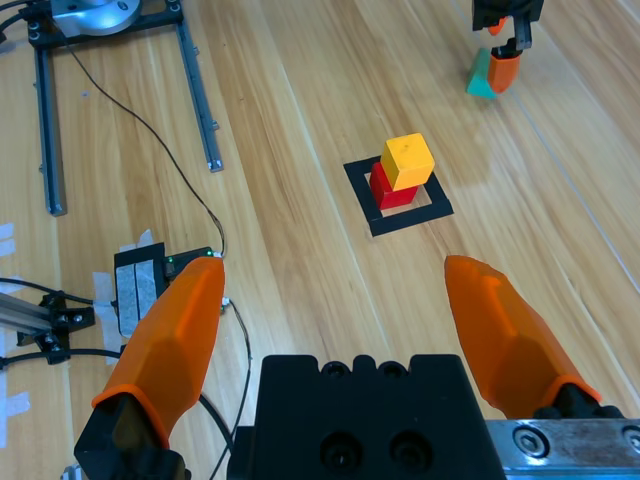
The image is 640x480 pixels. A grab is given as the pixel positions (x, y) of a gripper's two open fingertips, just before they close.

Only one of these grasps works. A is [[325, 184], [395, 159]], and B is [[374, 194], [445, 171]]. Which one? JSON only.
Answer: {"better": "B", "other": "finger_hits_object"}

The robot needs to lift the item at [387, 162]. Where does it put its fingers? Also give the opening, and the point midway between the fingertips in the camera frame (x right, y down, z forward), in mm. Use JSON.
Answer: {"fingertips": [[366, 177], [440, 160]], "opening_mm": 85, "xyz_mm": [90, -85, 421]}

